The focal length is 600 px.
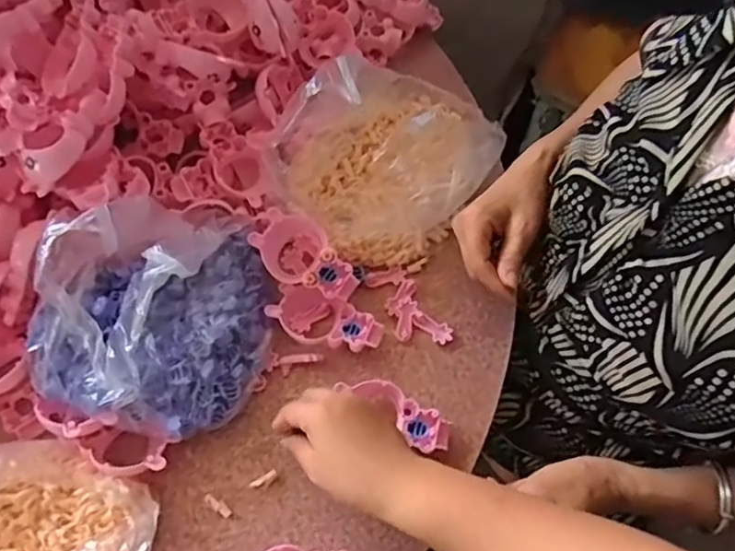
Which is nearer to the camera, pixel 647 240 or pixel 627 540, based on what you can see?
pixel 627 540

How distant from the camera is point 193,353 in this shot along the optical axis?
516mm

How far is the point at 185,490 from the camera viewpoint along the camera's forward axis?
0.509 meters

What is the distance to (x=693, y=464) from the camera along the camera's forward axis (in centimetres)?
50.4

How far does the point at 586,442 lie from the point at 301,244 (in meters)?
0.326

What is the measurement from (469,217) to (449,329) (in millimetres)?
110

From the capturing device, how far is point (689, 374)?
15.02 inches

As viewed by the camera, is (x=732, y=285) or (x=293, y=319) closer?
(x=732, y=285)

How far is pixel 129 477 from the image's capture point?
489 mm

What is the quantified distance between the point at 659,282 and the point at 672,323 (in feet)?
0.094

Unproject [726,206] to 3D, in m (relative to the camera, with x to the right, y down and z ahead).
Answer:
(0.206, -0.039, 0.346)

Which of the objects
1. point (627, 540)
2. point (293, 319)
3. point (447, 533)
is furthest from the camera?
point (293, 319)

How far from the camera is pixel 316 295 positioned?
0.562 m

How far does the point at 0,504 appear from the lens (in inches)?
18.56

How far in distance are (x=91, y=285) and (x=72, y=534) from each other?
0.654 ft

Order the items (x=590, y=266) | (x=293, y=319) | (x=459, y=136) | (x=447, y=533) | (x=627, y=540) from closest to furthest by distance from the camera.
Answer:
(x=627, y=540)
(x=447, y=533)
(x=590, y=266)
(x=293, y=319)
(x=459, y=136)

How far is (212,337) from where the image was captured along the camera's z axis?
0.517 meters

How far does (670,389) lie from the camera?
40.0 centimetres

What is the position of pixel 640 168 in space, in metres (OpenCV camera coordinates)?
(0.185, -0.073, 0.408)

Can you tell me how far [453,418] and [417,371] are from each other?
0.171 ft

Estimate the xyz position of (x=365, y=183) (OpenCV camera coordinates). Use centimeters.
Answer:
(-0.2, -9.3, 61.0)

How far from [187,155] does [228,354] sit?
0.221 meters

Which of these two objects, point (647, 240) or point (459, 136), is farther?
point (459, 136)
